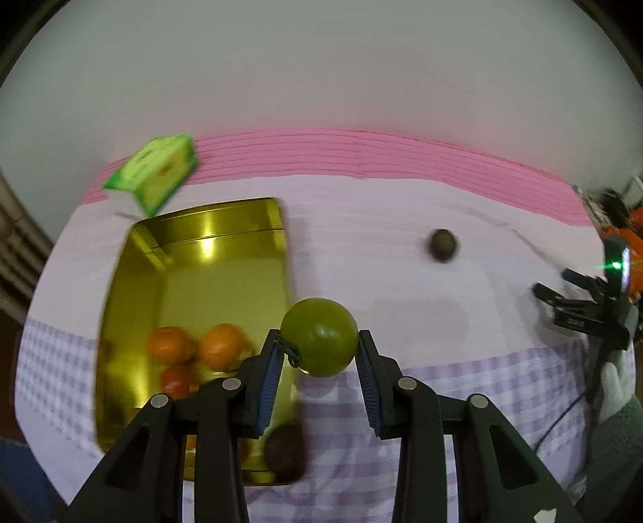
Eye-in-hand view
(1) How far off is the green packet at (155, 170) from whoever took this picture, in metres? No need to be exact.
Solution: 0.26 metres.
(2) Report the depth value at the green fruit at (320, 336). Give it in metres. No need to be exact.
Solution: 0.10 metres.
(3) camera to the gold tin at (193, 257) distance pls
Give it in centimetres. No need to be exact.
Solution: 25 centimetres.
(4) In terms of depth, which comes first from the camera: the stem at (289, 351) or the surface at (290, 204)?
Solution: The stem at (289, 351).
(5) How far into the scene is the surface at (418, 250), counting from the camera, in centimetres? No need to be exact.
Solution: 26 centimetres.
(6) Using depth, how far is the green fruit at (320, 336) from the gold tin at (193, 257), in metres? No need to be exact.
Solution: 0.20 metres.
